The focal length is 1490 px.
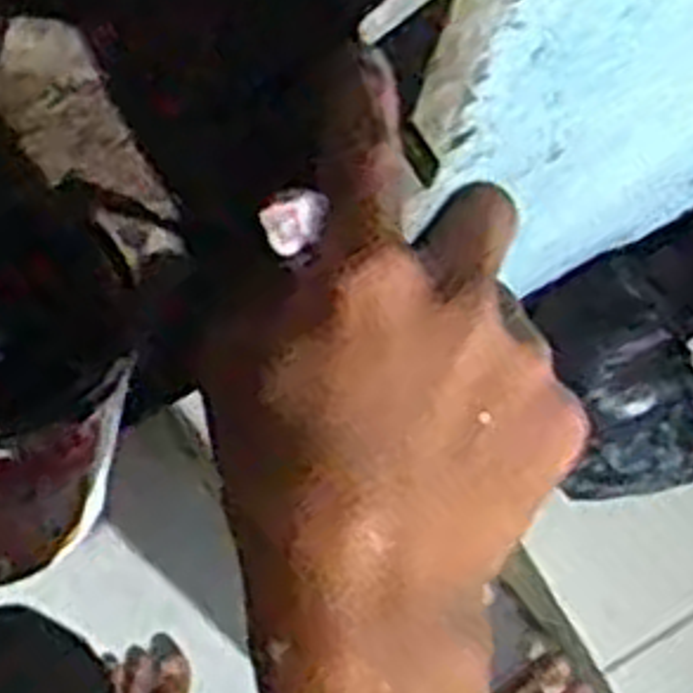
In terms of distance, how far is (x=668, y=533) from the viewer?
1370mm

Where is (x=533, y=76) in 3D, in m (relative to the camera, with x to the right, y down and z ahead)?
(0.079, -0.115, 0.646)

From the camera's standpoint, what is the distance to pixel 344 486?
37.4 cm

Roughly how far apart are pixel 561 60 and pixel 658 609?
2.733 ft

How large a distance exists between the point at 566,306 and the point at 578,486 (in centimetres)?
16.6

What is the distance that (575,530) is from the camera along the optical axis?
136.2cm

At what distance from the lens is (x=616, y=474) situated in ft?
4.357

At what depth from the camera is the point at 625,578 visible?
1.365m

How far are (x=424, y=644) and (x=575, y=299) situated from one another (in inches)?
37.40

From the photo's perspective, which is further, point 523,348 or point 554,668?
point 554,668

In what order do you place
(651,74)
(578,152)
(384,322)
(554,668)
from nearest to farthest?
(384,322) < (651,74) < (578,152) < (554,668)

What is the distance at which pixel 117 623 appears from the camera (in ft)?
4.582

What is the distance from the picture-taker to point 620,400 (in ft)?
4.197

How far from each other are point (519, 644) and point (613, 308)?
32.1cm

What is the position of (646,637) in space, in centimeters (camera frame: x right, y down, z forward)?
(27.0, 26.3, 136.2)

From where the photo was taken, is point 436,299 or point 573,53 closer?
point 436,299

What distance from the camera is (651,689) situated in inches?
57.05

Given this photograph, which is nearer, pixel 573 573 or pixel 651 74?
pixel 651 74

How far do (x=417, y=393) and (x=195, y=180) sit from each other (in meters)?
0.164

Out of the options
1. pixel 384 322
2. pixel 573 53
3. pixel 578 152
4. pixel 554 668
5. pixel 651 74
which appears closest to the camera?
pixel 384 322

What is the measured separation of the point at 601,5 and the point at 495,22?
4.9 centimetres

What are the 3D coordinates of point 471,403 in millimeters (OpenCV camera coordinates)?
(32, 15, 389)

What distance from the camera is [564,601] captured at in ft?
4.462
